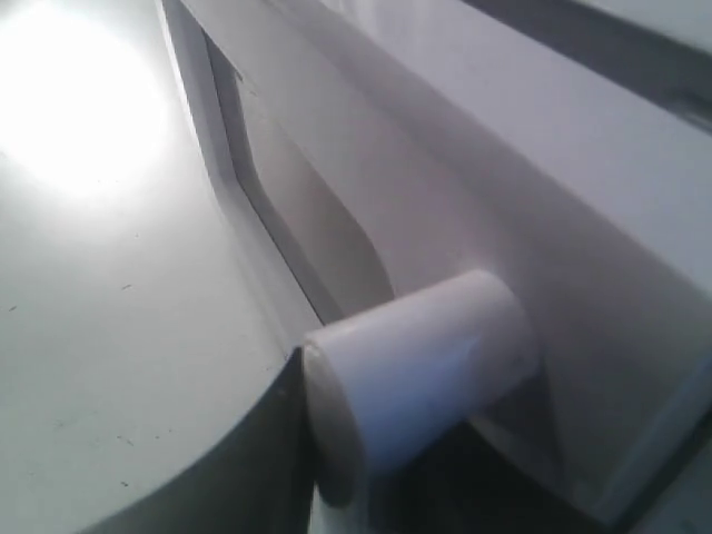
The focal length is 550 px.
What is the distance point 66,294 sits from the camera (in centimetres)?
38.7

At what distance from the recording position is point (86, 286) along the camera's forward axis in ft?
1.283

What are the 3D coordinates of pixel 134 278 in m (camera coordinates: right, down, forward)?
(-0.158, 0.024, 0.395)

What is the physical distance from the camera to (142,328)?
364mm

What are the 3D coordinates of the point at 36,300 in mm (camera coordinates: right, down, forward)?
(-220, 39, 383)

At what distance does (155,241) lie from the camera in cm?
42.1

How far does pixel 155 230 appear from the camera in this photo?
0.430 metres

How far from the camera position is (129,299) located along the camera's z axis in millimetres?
381

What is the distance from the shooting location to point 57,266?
1.332 ft

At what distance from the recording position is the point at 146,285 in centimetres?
39.0

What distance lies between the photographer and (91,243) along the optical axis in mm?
422
